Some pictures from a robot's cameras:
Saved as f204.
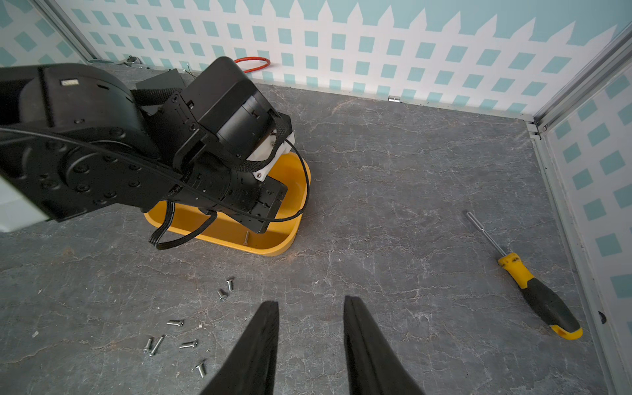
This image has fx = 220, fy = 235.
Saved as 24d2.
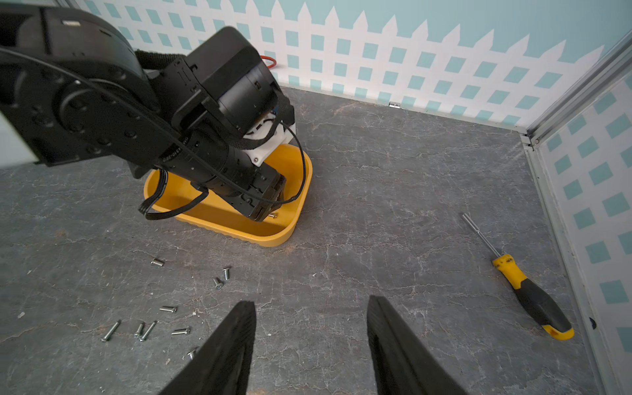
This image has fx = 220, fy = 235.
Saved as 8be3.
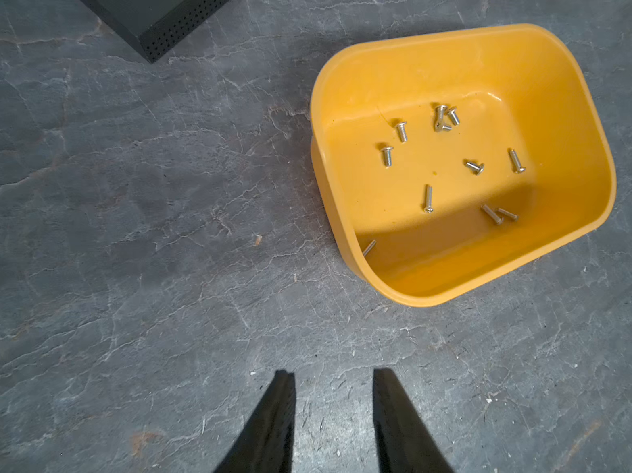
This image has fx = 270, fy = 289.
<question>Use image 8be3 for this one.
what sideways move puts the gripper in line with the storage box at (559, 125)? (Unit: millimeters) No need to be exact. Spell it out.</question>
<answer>right by two hundred sixteen millimetres</answer>
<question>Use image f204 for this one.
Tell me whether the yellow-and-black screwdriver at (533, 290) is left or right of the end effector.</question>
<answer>right</answer>
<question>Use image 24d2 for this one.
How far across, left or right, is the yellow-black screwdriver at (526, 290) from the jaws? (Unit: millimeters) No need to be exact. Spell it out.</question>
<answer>right by three hundred five millimetres</answer>
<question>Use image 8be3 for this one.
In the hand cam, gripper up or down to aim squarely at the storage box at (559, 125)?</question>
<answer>up</answer>
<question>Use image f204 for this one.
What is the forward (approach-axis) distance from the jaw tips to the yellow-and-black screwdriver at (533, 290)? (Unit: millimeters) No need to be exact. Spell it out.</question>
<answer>one hundred fifty-nine millimetres</answer>
